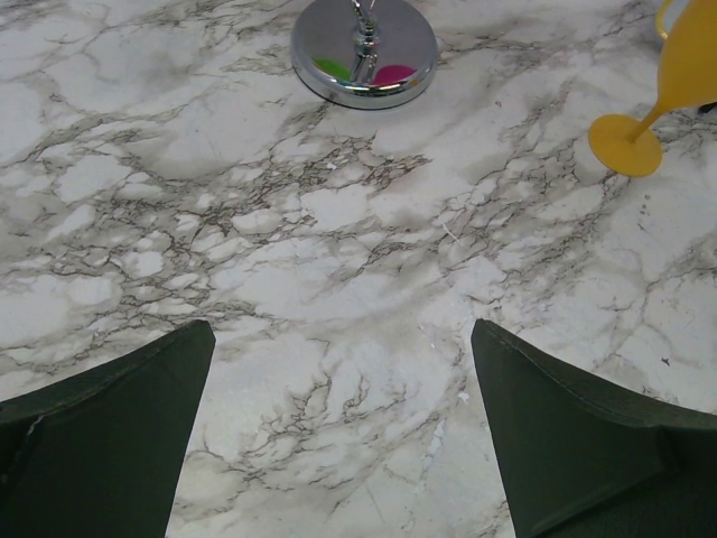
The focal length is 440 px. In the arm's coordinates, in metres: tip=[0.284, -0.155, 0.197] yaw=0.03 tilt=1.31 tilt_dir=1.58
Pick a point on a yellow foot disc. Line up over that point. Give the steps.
Yellow foot disc: pixel (639, 157)
Where the gripper would land: (329, 406)
Gap right in the picture ≈ 0.294 m
Gap up in the picture ≈ 0.237 m
Picture right, in the arm's axes = (cos(yaw), sin(yaw)) = (cos(0.03), sin(0.03)) = (1.000, 0.030)
Picture up, in the arm's axes = (-sin(yaw), cos(yaw)) = (-0.030, 1.000)
Move = gap right * picture right + gap up * picture up = 0.294 * (1.000, 0.030) + 0.237 * (-0.030, 1.000) = (0.287, 0.246) m
New position = tip + move = (0.284, -0.155) + (0.287, 0.246) = (0.571, 0.091) m
Length of the move = sqrt(0.287^2 + 0.246^2) = 0.378 m
Already lined up (within 0.02 m)? 0.378 >= 0.02, so no
